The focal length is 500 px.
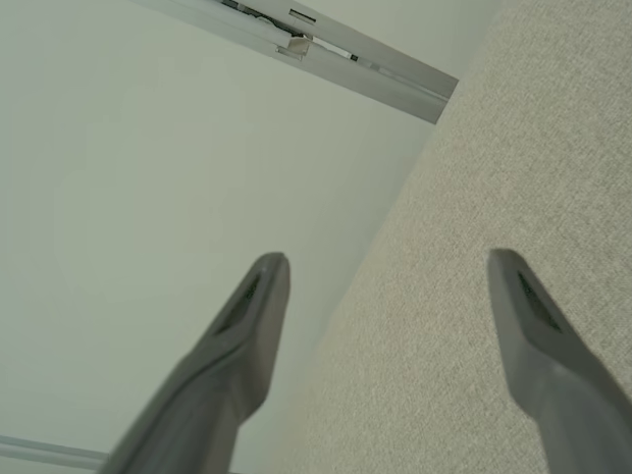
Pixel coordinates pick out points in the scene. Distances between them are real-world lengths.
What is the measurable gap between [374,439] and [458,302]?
4.73 inches

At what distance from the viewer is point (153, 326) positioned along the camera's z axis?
95.9 cm

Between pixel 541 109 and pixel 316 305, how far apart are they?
708mm

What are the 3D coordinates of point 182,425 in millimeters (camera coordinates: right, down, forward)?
(-18, 26, 71)

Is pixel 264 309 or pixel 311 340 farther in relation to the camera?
pixel 311 340

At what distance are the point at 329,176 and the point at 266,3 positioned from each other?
0.857ft

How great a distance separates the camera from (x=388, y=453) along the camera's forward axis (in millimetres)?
312

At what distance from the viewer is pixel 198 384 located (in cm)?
7.8

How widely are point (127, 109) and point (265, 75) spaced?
0.657 ft

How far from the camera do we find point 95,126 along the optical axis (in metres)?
0.74

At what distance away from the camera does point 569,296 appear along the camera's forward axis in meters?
0.20

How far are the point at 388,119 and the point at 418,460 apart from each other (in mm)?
544

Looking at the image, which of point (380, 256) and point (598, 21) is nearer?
point (598, 21)

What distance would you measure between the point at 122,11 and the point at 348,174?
372 mm

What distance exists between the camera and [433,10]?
2.122 ft

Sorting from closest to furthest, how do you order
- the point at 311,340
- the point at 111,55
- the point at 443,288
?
1. the point at 443,288
2. the point at 111,55
3. the point at 311,340

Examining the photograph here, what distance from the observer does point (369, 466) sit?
0.33 m

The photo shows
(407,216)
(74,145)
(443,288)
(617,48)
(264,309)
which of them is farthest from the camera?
(74,145)

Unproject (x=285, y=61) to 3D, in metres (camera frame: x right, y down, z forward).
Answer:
(-0.040, -0.238, 0.686)

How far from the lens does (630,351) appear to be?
0.556 ft

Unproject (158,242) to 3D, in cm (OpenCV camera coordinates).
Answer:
(-25.5, 0.8, 85.4)

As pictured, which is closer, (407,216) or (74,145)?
(407,216)

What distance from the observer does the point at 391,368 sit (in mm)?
343
